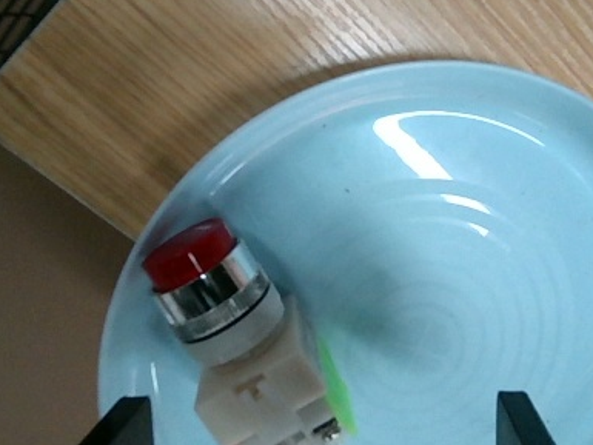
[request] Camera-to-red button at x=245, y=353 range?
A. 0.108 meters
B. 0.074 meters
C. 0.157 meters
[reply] C
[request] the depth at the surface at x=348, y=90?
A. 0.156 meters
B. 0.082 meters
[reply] A
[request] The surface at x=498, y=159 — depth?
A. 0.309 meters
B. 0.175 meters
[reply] B
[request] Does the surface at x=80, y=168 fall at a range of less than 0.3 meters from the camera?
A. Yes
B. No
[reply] A
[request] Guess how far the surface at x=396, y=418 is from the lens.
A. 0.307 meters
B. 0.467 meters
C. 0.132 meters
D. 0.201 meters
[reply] D
